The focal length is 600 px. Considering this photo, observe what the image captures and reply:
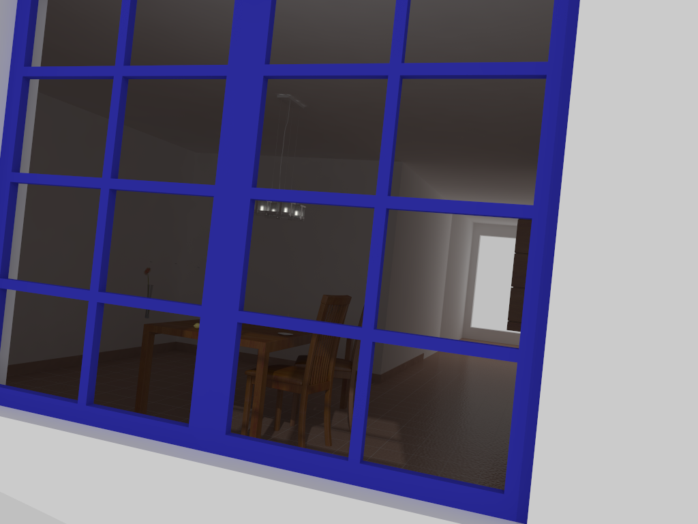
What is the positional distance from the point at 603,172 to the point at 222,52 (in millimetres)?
3021

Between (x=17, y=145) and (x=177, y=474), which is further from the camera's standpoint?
(x=17, y=145)

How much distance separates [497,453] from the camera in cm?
447

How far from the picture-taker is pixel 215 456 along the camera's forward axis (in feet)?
5.32

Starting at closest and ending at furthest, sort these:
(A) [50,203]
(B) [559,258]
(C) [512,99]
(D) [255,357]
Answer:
(B) [559,258] < (C) [512,99] < (A) [50,203] < (D) [255,357]

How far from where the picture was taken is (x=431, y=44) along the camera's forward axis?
327cm

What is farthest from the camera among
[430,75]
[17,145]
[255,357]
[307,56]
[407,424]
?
[255,357]

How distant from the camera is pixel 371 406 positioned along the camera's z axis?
5562 millimetres

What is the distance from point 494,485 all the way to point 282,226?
14.0 ft

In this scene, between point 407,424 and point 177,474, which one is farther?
point 407,424

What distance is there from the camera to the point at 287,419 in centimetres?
482

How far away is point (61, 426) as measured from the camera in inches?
68.5

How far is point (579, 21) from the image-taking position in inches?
51.7

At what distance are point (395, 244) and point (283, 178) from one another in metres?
1.60

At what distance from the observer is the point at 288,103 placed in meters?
4.72

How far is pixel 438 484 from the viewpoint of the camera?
1450 millimetres

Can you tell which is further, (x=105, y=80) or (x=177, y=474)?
(x=105, y=80)

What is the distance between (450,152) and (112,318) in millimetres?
3949

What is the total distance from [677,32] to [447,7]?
5.62ft

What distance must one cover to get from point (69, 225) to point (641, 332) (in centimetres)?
561

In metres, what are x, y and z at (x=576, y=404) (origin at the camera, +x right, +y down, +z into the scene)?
(0.48, 0.30, 1.28)

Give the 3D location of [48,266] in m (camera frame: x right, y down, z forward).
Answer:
(-2.78, 0.04, 5.59)

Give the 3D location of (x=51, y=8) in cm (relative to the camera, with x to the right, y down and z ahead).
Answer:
(-164, -139, 332)
